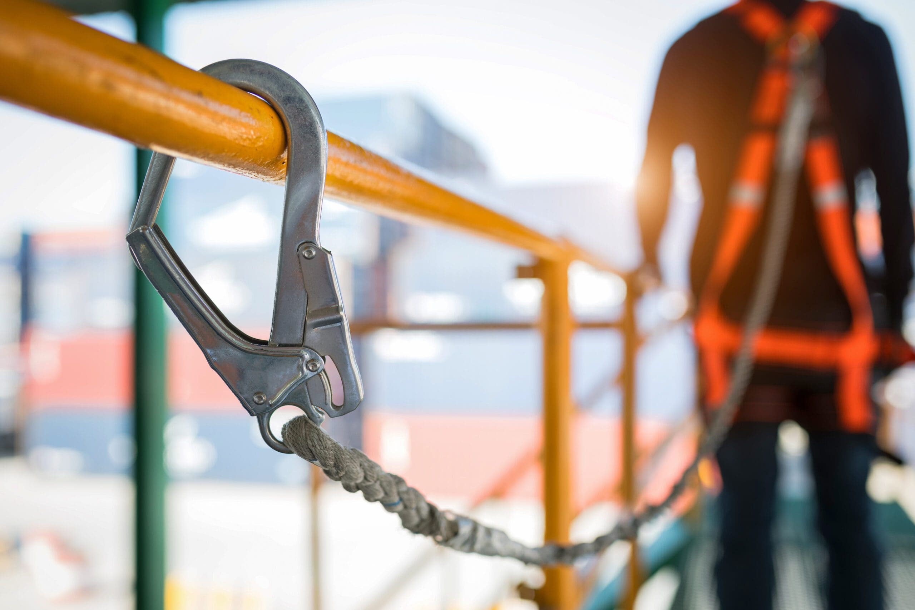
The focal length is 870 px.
Prompt: Quick one: depth of the hook eye?
Response: Depth: 0.489 m.

Prompt: Determine whether point [301, 350] or point [116, 57] is closer to the camera.
Response: Point [116, 57] is nearer the lens.

Prompt: How far does the camera sit from point [393, 490]?
Response: Estimated at 0.532 m.

Prompt: From where this photo was taken, how far away is point [192, 298]?
Response: I'd estimate 0.486 m.

